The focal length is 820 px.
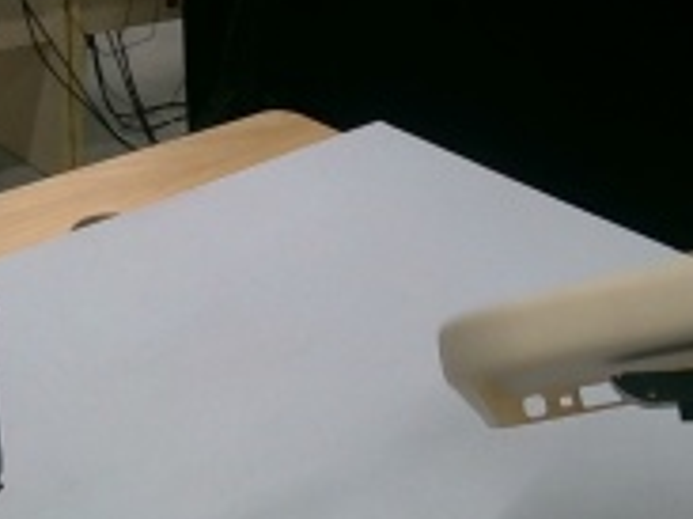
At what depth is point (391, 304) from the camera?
1.474 feet

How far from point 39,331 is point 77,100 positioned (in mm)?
1454

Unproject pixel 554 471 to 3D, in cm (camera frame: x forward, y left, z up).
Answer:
(35.9, -8.9, -9.2)

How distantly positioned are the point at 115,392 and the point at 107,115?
157.6 centimetres

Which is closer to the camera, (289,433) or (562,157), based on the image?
(289,433)

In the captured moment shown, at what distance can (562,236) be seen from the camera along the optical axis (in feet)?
1.78

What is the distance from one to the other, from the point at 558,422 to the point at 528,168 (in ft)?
3.41

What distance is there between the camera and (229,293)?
0.44 m

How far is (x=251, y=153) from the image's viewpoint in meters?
0.63

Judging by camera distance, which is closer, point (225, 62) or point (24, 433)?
point (24, 433)

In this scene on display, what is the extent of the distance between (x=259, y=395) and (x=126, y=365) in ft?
0.21

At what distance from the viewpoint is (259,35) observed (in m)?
1.54

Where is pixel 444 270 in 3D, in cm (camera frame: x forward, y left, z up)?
(48.7, -5.7, -0.7)

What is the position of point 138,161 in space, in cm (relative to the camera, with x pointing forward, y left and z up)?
(59.6, 15.4, 7.2)

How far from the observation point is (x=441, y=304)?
1.496 feet

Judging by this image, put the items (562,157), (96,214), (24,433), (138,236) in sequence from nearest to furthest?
(24,433)
(138,236)
(96,214)
(562,157)

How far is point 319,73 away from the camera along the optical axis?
5.536 feet

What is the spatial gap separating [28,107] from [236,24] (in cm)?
59.0

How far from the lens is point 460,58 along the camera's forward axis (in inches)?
57.36

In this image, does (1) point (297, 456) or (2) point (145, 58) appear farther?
(2) point (145, 58)

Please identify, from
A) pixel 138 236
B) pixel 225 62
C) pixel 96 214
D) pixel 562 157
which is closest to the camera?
pixel 138 236

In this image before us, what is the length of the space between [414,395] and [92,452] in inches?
5.86

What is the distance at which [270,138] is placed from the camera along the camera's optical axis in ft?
2.17
